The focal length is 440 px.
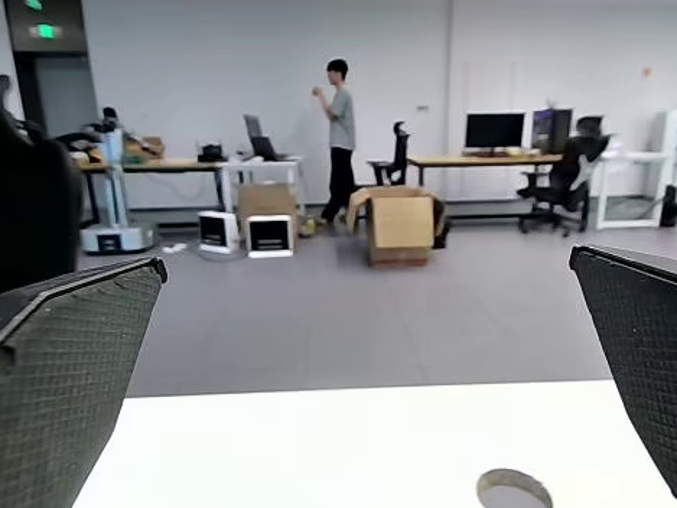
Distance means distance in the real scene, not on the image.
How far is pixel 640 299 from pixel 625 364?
0.013 m

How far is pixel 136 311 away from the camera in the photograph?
0.087 meters

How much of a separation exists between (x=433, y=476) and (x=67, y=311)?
0.353 m

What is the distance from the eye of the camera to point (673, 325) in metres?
0.069

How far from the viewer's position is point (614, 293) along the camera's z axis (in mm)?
86

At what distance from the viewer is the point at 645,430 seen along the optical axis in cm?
7.6

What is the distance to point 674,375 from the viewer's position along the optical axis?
69 mm

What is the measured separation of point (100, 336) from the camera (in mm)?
75

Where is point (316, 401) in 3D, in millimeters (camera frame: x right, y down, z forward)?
(-22, 150, 444)

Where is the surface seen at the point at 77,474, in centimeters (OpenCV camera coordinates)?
(-4.0, 3.4, 6.7)

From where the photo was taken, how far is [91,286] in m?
0.074

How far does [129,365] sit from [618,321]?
94 mm

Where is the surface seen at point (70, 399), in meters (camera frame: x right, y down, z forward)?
(-0.041, 0.022, 0.066)

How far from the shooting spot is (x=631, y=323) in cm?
8.0

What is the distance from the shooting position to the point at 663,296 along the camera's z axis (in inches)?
2.82
